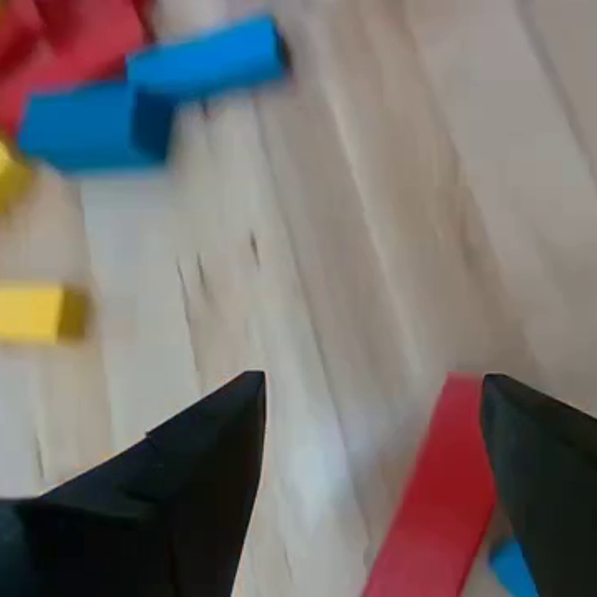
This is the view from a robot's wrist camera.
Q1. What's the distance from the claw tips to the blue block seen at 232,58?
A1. 19.3 centimetres

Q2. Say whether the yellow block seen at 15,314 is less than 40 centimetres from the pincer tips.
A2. Yes

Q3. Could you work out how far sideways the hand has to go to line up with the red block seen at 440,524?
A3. 2.8 centimetres to the right

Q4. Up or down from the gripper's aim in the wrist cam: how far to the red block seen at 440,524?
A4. 7.9 centimetres down

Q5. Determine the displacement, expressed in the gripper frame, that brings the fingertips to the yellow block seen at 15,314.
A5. 15.2 centimetres to the left, 3.2 centimetres down, 12.8 centimetres forward

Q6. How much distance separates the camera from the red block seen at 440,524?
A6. 18.4 centimetres

